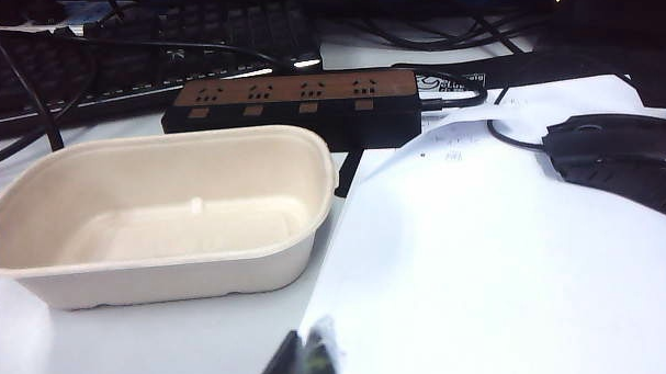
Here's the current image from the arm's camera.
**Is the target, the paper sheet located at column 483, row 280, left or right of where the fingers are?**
right

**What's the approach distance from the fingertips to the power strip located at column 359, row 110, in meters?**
approximately 0.263 m

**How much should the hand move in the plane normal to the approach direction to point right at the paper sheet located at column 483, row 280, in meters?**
right: 0.078 m, down: 0.122 m

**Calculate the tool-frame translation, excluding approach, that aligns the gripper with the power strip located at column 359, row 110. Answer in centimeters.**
right: 1.1 cm, down: 9.1 cm

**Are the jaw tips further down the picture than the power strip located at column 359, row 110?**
yes

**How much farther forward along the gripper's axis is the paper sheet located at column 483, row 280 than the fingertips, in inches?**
approximately 5.1 in

